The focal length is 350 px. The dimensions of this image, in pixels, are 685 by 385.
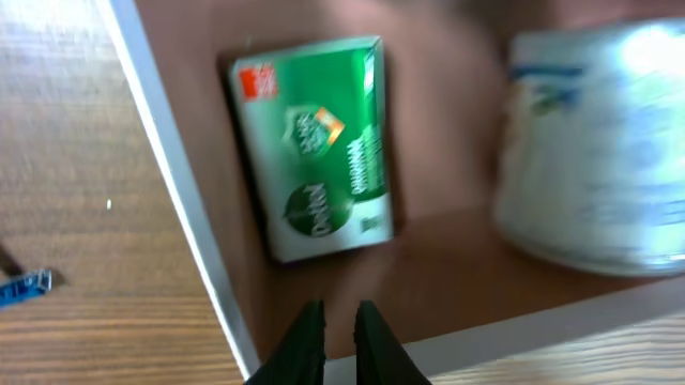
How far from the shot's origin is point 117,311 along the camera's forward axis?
0.19m

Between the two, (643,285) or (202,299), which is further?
(202,299)

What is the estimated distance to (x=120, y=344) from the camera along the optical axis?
195 millimetres

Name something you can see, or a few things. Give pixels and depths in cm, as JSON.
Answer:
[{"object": "blue label", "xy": [599, 151], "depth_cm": 11.3}, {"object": "green soap carton", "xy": [316, 151], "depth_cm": 14.0}]

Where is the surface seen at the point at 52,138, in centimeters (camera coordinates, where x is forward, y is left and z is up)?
(14.7, 12.4, 2.3)

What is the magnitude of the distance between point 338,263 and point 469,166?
0.08m

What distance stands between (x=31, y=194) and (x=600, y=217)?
0.23 meters

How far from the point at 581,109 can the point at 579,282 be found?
62 millimetres

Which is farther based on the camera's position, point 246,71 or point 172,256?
point 172,256

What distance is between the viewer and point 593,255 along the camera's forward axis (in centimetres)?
12.5

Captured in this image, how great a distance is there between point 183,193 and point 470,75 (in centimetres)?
13.8

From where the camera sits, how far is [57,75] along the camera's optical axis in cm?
13.8

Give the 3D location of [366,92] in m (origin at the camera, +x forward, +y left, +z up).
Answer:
(0.133, -0.009, 0.038)

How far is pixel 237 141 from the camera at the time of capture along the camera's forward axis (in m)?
0.14

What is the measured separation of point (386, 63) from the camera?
153 mm

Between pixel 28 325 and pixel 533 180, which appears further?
pixel 28 325

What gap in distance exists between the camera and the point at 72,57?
13.6cm

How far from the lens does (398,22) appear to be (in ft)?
0.48
